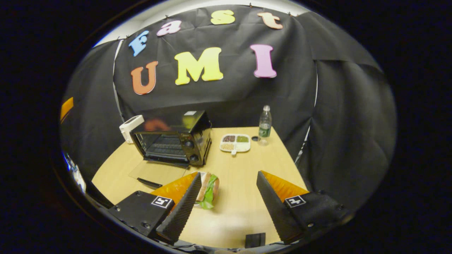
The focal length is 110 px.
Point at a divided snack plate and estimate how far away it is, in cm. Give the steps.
Location: (236, 142)
Edges: (220, 144), (250, 144)
Apparent span = 250 - 220 = 30 px
Physical span ≈ 15.3 cm
Depth = focal length × physical span / apparent span = 110 × 15.3 / 30 = 56.1 cm
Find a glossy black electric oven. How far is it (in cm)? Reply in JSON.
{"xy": [174, 145], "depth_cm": 55.5}
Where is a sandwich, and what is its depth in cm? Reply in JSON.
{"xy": [207, 193], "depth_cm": 22.5}
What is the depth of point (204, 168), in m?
0.438
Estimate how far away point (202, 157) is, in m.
0.423
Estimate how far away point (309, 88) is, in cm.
64.4
